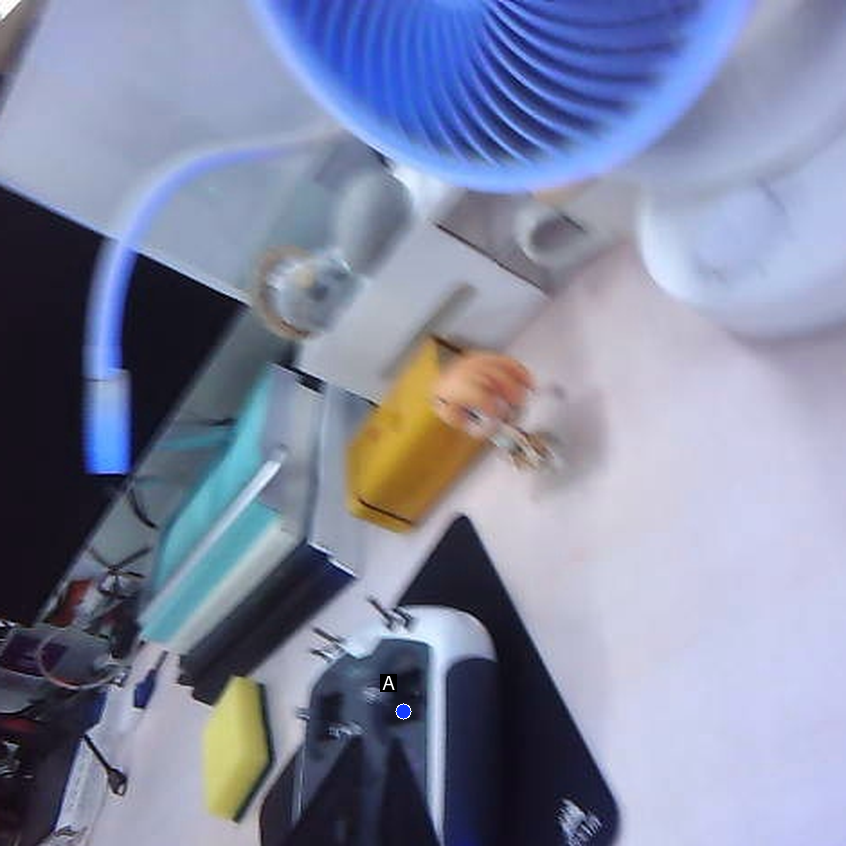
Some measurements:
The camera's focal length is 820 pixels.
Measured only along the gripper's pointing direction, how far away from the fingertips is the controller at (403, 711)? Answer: 24.2 cm.
